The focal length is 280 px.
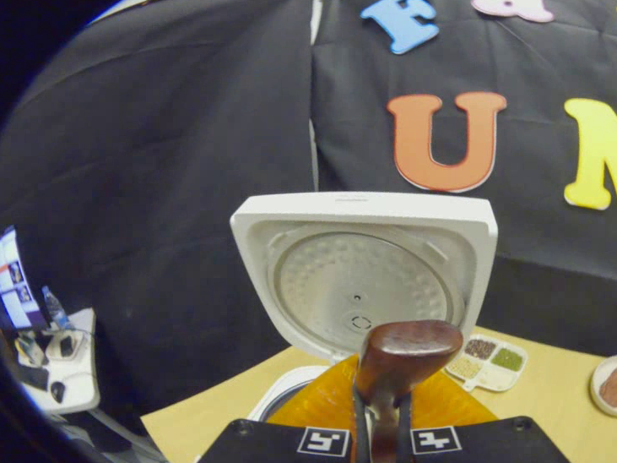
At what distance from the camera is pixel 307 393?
0.316ft

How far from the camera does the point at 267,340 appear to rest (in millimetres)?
886

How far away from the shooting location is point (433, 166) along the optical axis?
24.33 inches

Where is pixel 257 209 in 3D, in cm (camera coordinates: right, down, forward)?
(-4.3, -2.1, 22.7)

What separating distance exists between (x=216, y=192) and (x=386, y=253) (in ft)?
2.179

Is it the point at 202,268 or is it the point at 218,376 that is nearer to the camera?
the point at 202,268

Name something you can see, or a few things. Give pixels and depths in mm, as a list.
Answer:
- wooden spoon [410,353]: 60 mm
- raised lid [364,277]: 228 mm

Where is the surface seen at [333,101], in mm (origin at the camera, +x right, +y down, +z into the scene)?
(54, -468, 776)

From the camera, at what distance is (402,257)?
7.85 inches

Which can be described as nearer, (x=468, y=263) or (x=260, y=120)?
(x=468, y=263)

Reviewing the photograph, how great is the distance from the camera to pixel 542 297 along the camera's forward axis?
45.7cm

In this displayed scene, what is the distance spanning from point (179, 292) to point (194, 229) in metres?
0.289

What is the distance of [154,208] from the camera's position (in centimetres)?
84.9

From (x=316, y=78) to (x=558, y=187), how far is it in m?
0.806

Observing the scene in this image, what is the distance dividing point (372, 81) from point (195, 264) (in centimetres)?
86.0

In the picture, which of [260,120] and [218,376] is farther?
[218,376]

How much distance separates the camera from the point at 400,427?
0.062 meters

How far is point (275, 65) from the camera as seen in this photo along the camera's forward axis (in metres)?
0.613
